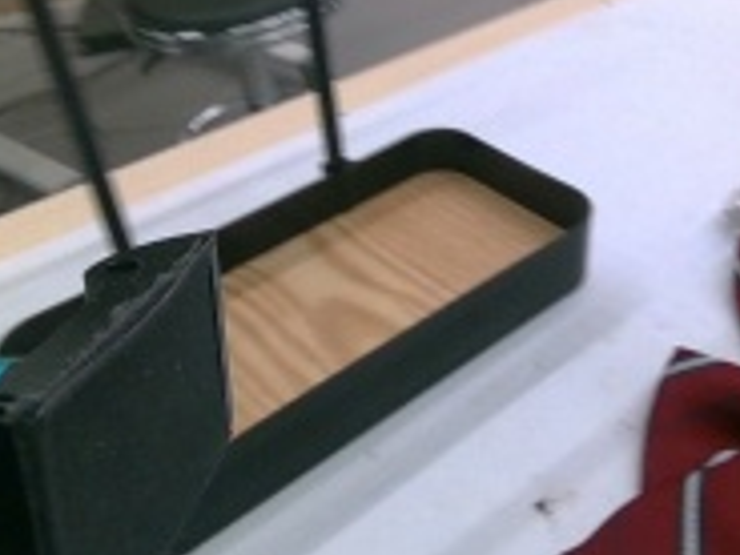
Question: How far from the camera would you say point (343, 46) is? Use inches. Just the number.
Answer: 82.3

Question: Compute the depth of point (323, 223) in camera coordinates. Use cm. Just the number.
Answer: 36.6

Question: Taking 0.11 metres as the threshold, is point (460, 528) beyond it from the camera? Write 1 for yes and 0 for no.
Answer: 1

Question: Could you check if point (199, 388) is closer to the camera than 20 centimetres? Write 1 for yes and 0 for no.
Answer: 1

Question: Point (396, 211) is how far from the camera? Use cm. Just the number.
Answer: 36.8

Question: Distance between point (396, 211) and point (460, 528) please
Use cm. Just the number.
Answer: 15.2

